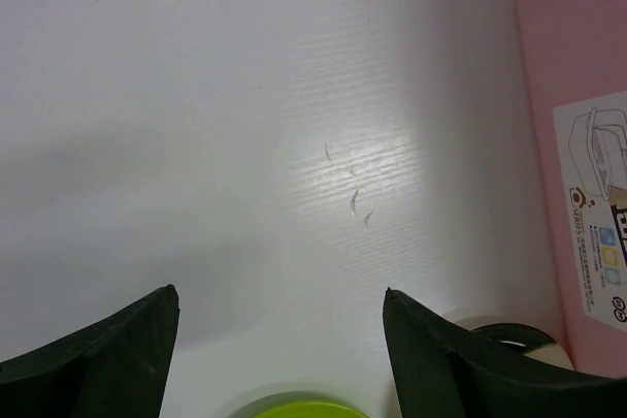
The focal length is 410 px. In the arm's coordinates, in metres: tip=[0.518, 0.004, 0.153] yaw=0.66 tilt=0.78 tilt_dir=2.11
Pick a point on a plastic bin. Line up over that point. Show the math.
Plastic bin: at (540, 93)
Spot straight below the gripper: (266, 255)
Error right in the image ≈ 0.186 m
Error up in the image ≈ 0.110 m
Image right, in the arm's axes = (cos(yaw), sin(yaw)) = (cos(0.66), sin(0.66)) = (0.790, 0.613)
Image up, in the arm's axes = (-sin(yaw), cos(yaw)) = (-0.613, 0.790)
Move = error right · image right + error up · image up = 0.186 · (0.790, 0.613) + 0.110 · (-0.613, 0.790) = (0.080, 0.201) m
Goal = tip + move = (0.518, 0.004) + (0.080, 0.201) = (0.598, 0.205) m
Distance to move = √(0.080² + 0.201²) = 0.216 m
Lined up already (within 0.02 m)? 0.216 ≥ 0.02, so no
